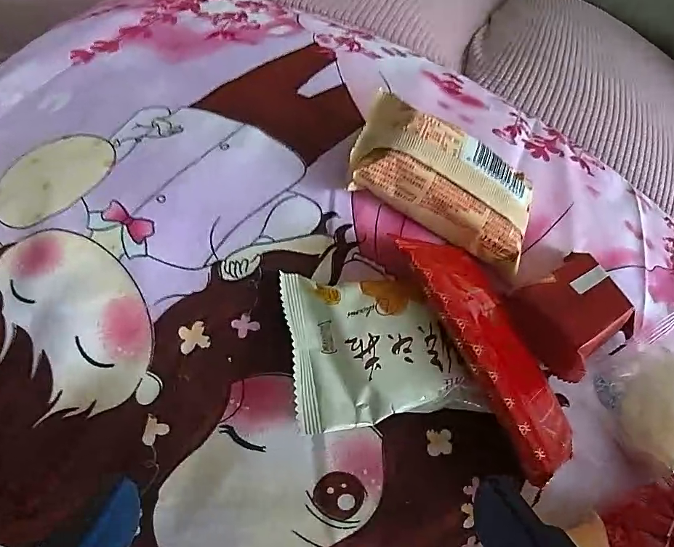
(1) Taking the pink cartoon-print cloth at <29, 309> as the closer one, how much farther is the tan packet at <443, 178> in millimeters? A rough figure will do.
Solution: Compared with the pink cartoon-print cloth at <29, 309>, the tan packet at <443, 178> is farther from the lens by 41 millimetres.
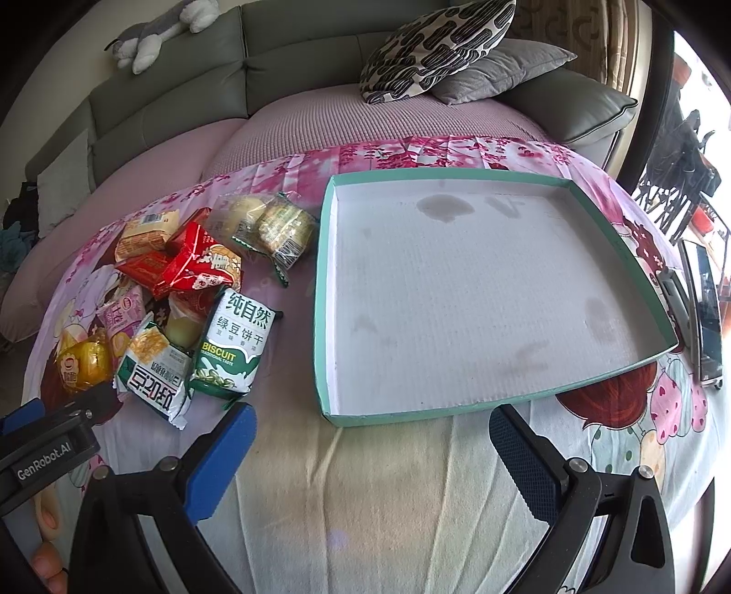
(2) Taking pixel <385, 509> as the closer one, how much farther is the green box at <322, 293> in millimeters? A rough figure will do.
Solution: Compared with pixel <385, 509>, the green box at <322, 293> is farther from the lens by 60 millimetres.
